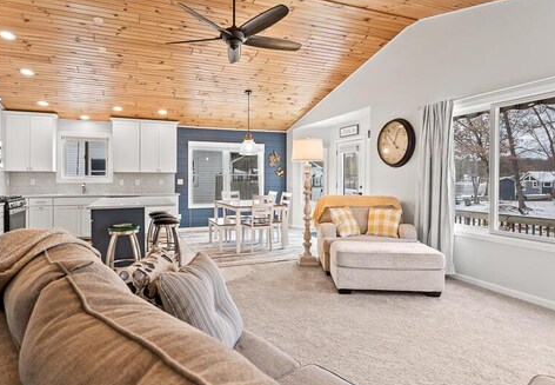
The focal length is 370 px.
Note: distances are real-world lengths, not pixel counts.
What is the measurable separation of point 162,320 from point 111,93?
6149mm

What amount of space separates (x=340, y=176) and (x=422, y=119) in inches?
130

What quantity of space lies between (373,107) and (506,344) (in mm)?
3739

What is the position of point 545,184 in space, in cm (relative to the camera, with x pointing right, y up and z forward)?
(260, 8, 361)

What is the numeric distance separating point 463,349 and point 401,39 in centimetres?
393

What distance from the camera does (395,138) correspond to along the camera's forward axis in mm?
5116

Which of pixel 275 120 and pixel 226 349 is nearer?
pixel 226 349

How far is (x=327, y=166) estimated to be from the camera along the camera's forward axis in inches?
319

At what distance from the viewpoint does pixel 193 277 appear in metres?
1.38

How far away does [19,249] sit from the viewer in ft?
3.95

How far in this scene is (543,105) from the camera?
3572 mm

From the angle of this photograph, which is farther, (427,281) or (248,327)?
(427,281)

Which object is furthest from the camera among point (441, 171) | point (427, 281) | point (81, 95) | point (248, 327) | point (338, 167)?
point (338, 167)

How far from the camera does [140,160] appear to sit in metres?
7.17

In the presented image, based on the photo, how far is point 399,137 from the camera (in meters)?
5.06

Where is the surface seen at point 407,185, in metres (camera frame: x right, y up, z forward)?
(1.75, 0.10, 5.01)

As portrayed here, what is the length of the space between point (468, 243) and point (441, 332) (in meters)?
1.71

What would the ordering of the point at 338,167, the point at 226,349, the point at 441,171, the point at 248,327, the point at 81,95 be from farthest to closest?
the point at 338,167
the point at 81,95
the point at 441,171
the point at 248,327
the point at 226,349

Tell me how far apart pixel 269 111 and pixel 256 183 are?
6.54 ft

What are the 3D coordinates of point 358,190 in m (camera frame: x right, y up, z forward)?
(1.55, 0.05, 7.16)

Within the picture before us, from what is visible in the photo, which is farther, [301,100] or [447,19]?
[301,100]

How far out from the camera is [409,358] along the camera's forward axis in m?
2.44

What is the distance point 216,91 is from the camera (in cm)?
618
